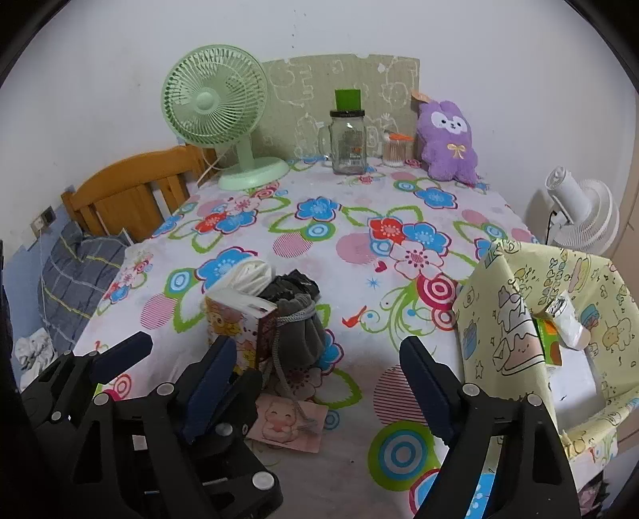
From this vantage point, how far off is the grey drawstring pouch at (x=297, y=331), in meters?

0.173 metres

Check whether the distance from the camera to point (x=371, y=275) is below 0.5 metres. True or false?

True

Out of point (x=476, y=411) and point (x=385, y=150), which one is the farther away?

Point (x=385, y=150)

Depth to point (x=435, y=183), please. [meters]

0.453 metres

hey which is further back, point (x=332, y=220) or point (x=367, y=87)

Point (x=367, y=87)

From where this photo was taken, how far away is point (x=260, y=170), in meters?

0.514 metres

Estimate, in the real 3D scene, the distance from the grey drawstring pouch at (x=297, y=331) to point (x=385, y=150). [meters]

0.505 metres

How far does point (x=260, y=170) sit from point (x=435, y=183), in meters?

0.386 metres

